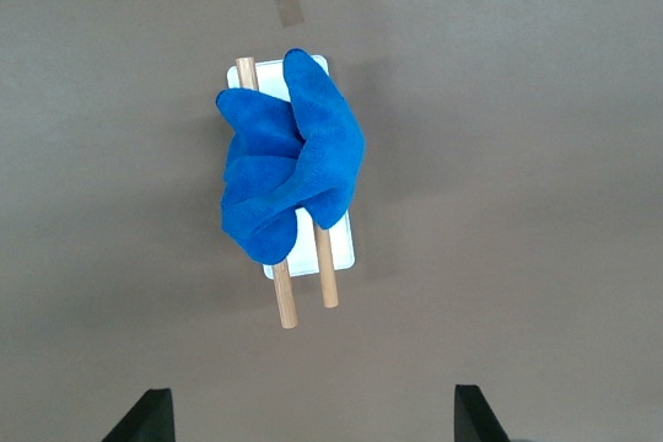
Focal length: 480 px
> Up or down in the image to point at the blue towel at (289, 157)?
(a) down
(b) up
b
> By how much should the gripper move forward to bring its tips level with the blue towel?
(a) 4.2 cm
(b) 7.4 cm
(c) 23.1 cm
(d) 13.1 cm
c
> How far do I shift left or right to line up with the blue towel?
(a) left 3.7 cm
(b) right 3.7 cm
a
